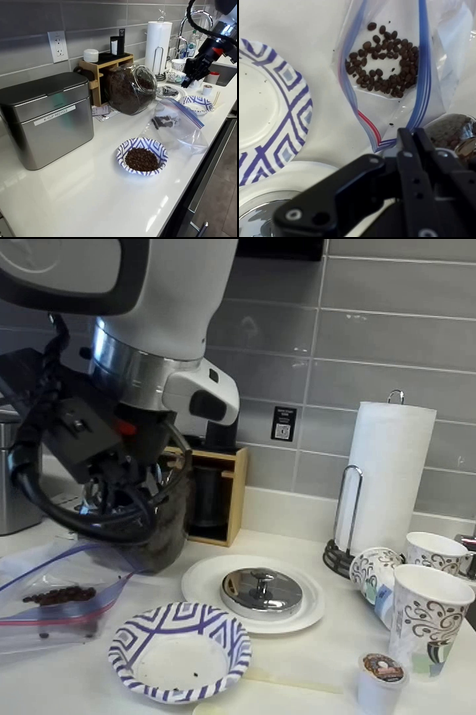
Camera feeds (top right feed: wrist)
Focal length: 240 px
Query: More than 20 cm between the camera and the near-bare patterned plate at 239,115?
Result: yes
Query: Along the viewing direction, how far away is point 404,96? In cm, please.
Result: Point 404,96 appears at a camera distance of 33.2 cm.
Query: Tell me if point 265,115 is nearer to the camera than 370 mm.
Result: yes
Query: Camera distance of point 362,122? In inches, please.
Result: Looking through the camera, point 362,122 is about 12.6 in away.
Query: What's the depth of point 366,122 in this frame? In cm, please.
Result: The range from the camera to point 366,122 is 32.0 cm.
